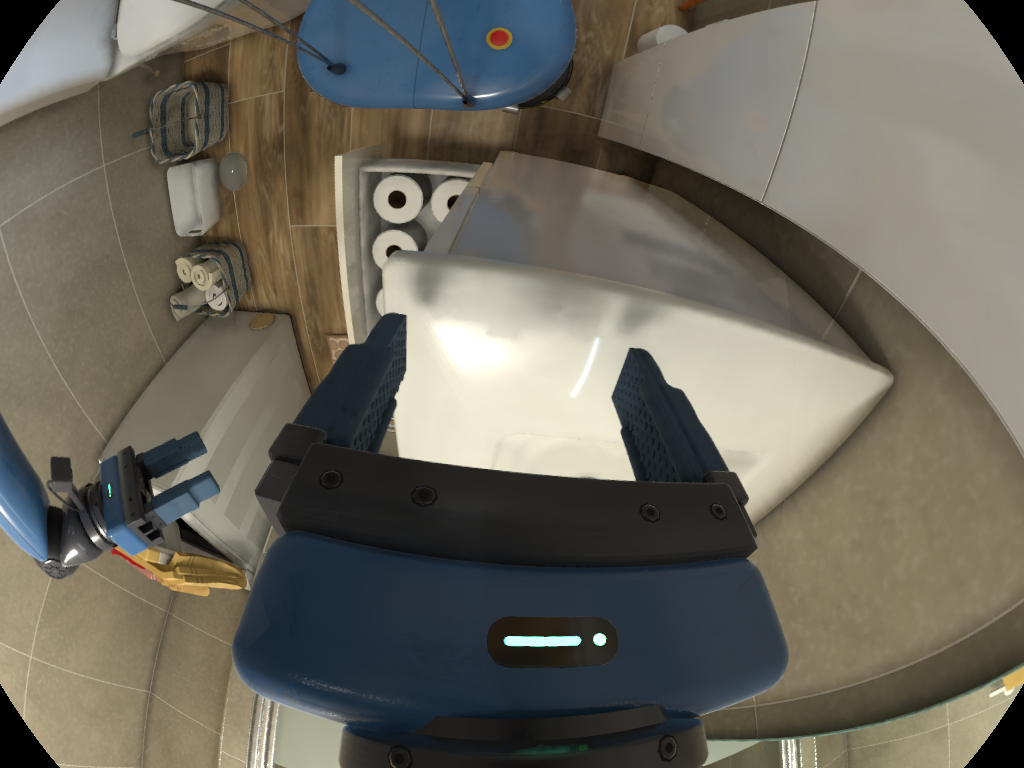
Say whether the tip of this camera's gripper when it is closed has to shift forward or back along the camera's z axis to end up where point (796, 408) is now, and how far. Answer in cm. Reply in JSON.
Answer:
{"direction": "forward", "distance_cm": 7.8}

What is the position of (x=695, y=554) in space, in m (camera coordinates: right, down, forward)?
(0.035, 0.032, 0.056)

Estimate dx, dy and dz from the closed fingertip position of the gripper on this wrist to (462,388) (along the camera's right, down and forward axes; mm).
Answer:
(-32, 14, 67)

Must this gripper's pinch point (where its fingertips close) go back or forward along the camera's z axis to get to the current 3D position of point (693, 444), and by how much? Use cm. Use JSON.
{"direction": "back", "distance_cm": 5.5}

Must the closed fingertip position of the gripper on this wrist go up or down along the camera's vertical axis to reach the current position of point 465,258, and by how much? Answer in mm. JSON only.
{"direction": "up", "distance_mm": 52}

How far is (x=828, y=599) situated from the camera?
0.230m

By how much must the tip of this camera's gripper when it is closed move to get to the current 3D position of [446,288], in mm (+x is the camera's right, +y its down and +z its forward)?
(-35, -37, 20)

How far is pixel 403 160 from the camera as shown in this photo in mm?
649

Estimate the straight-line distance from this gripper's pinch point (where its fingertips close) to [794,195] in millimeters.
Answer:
256

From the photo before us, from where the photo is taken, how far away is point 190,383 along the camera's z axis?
2.630 ft

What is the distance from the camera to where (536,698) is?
3.3 centimetres

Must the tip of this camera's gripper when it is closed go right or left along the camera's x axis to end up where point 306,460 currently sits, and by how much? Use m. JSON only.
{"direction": "left", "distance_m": 0.042}

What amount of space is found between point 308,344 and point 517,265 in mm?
1345

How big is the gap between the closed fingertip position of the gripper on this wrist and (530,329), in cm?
4.2

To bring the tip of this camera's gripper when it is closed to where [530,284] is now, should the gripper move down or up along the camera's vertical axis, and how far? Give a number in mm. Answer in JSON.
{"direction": "up", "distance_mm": 38}

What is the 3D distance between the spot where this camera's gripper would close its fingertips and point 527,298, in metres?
0.040

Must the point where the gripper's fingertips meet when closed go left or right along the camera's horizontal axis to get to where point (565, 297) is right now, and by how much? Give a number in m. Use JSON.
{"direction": "right", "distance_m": 0.025}

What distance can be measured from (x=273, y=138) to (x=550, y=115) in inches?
31.89

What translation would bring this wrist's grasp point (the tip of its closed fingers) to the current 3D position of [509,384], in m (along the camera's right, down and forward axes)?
(-0.003, 0.012, 0.064)

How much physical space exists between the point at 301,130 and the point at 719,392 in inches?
45.68
